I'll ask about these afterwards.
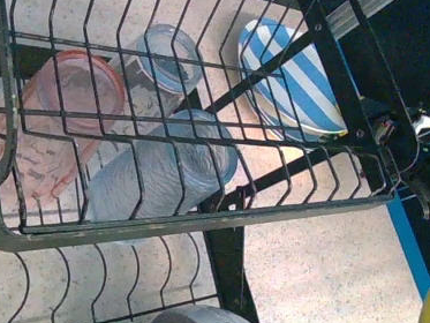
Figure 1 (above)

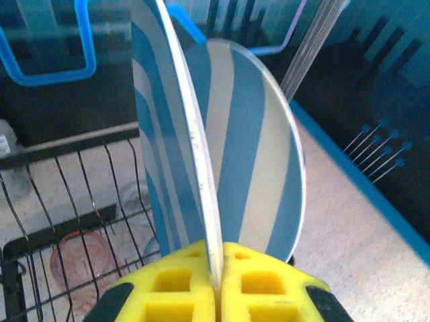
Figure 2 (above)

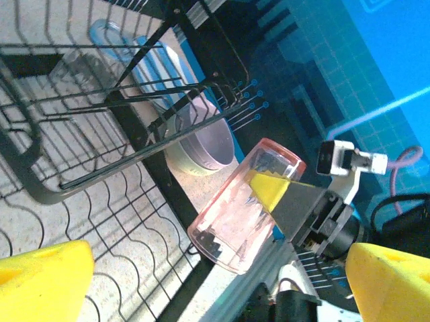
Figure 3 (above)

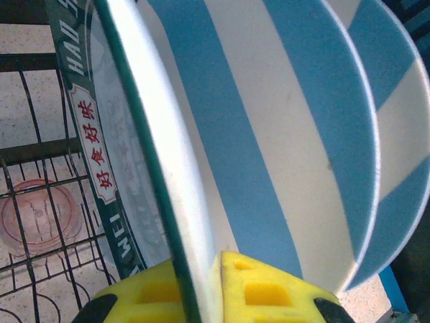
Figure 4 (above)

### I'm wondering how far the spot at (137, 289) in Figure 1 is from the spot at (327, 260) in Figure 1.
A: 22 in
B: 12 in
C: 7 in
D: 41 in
B

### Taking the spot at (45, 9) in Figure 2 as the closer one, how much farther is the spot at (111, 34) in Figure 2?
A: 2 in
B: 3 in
B

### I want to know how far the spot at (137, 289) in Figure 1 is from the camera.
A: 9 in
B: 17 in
B

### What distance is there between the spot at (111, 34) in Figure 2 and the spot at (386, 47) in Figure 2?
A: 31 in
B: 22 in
B

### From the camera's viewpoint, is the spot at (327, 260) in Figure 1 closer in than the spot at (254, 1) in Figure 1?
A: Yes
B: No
A

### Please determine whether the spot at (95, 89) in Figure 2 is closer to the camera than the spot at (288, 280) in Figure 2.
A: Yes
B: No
B

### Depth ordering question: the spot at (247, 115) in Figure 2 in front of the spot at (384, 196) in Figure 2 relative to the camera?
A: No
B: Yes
B

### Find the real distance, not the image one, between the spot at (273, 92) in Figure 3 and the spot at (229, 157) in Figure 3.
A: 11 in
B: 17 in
A

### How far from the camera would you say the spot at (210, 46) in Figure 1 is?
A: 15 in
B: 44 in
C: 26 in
C

